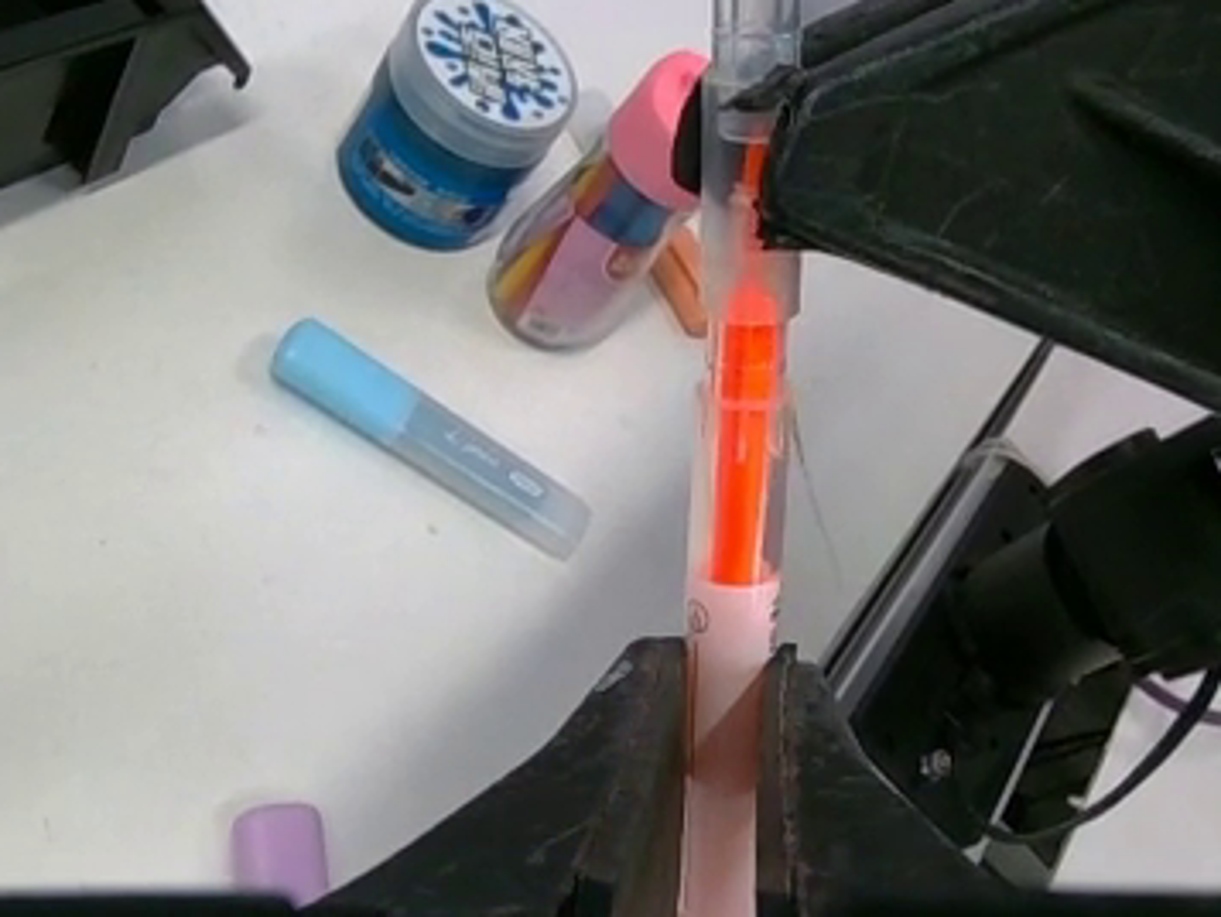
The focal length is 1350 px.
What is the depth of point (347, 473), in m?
0.438
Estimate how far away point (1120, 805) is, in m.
0.601
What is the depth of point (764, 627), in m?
0.140
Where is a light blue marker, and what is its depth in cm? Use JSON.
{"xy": [323, 367], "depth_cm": 43.1}
